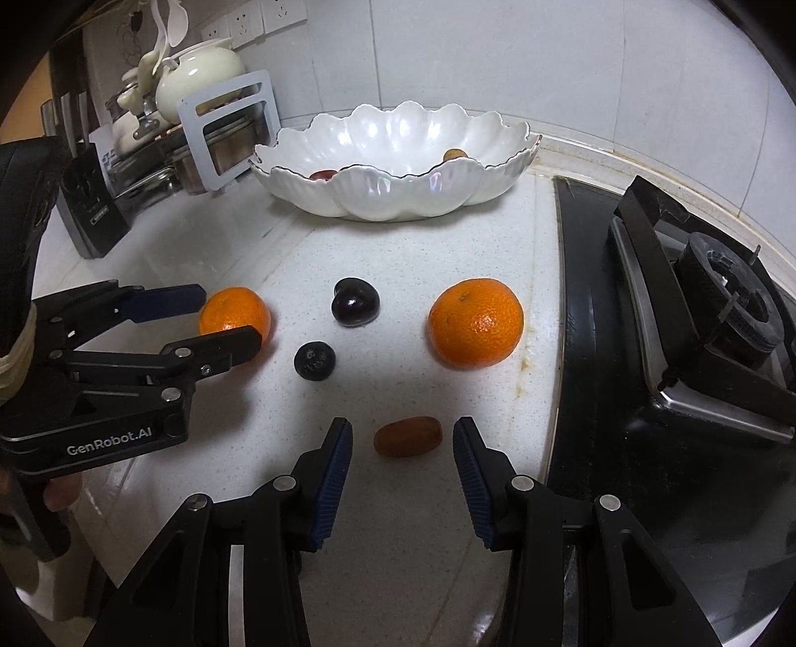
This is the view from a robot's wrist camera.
How long do you think the small brown fruit is?
Options: 0.9 cm | 3.0 cm | 1.7 cm | 5.5 cm
-> 3.0 cm
Camera-to-small brown fruit range?
Options: 5.0 cm | 7.9 cm | 19.3 cm | 12.3 cm
-> 12.3 cm
